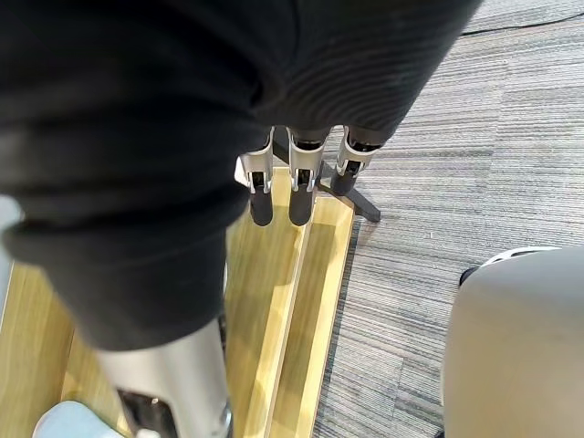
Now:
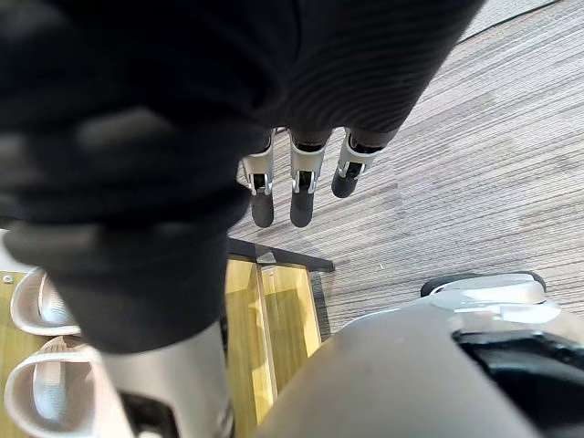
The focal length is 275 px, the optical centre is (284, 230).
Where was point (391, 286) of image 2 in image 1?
[431, 258]
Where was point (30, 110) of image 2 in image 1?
on the gripper
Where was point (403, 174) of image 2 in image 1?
[505, 145]
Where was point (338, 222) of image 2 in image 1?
[405, 172]
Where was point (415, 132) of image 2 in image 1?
[543, 100]
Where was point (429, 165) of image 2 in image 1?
[541, 145]
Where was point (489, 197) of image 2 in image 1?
out of view
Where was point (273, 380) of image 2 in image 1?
[293, 300]
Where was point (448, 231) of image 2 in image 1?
[525, 225]
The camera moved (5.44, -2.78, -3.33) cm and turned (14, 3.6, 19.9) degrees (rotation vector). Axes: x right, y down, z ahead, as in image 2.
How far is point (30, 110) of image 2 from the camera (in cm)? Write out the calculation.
In image 1: it moves with the camera, so can't triangulate
Depth by eye ≈ 3.5 cm
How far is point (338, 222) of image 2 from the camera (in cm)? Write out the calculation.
In image 1: (405, 172)
Lens distortion: small
Corrected for the turn = (405, 172) rotated by (-14, -3.6, -19.9) degrees = (367, 207)
Shift in x = 367 − 338 = 29 px
Pixels from centre = 367 − 284 = 83 px
Depth = (focal length × move right − pixels from centre × move ahead) ÷ shift = (275 × 5.44 − 83 × (-3.33)) ÷ 29 = (1496 − (-276.39)) ÷ 29 = 1772.39 ÷ 29 = 61.1 cm
